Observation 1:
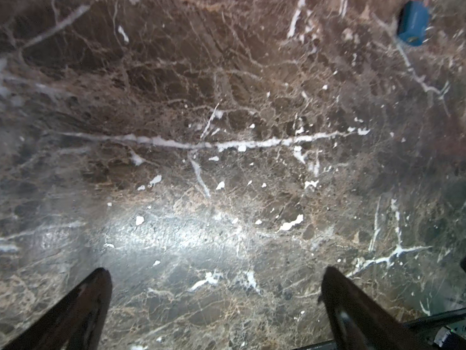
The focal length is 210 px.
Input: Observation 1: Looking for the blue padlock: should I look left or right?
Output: right
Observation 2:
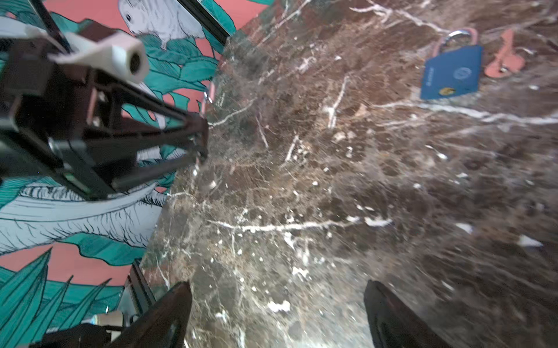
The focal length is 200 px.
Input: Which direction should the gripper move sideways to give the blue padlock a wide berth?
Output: left
